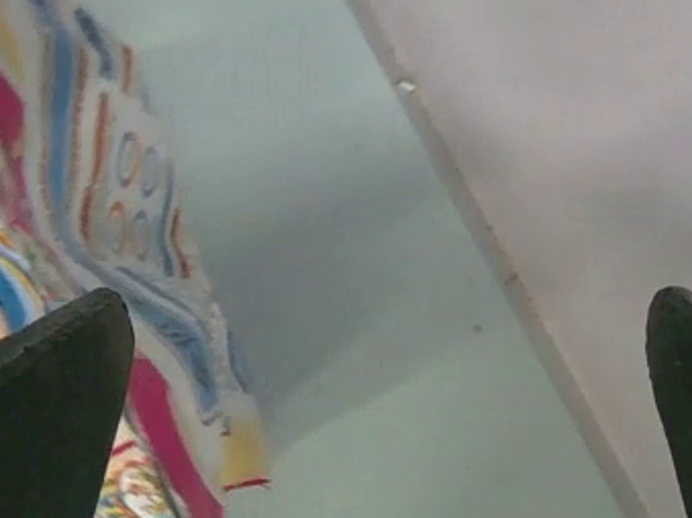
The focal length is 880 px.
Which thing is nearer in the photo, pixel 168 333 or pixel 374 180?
pixel 168 333

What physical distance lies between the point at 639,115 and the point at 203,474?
388 millimetres

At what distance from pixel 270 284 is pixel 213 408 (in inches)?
11.43

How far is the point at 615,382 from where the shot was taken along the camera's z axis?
0.652 m

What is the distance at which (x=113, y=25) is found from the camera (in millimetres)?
599

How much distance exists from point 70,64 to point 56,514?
23.6cm

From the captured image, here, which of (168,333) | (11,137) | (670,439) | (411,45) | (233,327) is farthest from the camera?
(411,45)

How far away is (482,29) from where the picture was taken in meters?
0.622

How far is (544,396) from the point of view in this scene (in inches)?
26.18

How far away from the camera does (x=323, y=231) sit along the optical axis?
62.4 centimetres

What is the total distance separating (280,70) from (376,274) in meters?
0.167

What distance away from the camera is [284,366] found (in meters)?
0.582

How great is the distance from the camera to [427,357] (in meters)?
0.631

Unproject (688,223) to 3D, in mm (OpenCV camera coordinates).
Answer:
(220, -23, 551)

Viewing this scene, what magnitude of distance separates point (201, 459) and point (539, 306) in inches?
17.65

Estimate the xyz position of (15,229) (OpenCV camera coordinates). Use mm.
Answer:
(-96, -9, 260)

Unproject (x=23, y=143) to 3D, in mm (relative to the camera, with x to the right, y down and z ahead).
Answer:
(-103, -37, 285)

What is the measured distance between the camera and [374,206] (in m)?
0.648

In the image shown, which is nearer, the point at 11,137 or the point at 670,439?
the point at 670,439

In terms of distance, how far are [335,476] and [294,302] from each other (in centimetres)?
11.6

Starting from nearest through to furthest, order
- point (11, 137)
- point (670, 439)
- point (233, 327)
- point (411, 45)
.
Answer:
1. point (670, 439)
2. point (11, 137)
3. point (233, 327)
4. point (411, 45)

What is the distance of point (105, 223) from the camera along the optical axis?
0.367 m
